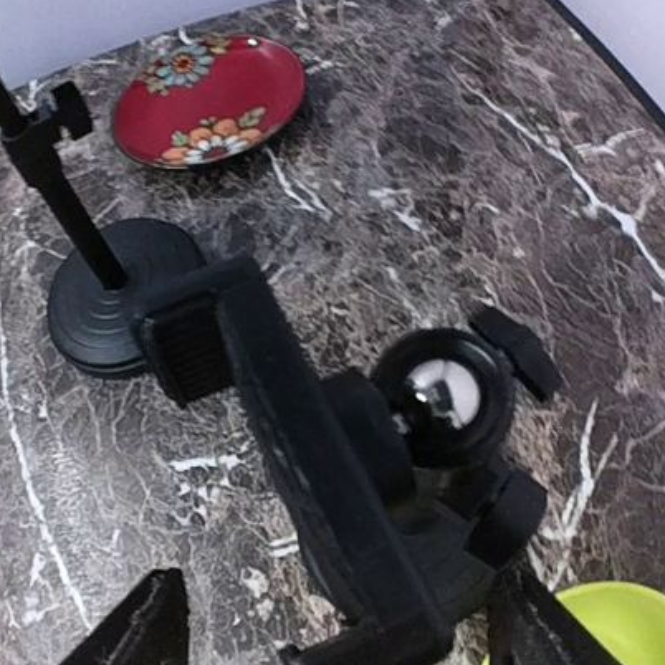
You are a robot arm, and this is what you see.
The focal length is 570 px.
Prompt: Which horizontal direction in the frame leads the clamp stand seen at (129, 257) to the lime-green bowl seen at (644, 629)? Format: JSON
Response: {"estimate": "right"}

Prompt: How does the lime-green bowl seen at (644, 629) compare with the clamp stand seen at (129, 257) in distance from the camera? Answer farther or closer. Format: JSON
Response: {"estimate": "closer"}

Prompt: Say right or left: which way should the red disc move to be centred horizontally in this photo? Format: JSON
Response: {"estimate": "right"}

Prompt: Relative to the photo, should the lime-green bowl seen at (644, 629) be pushed down or up so it arrives at the red disc? Format: JSON
Response: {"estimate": "up"}

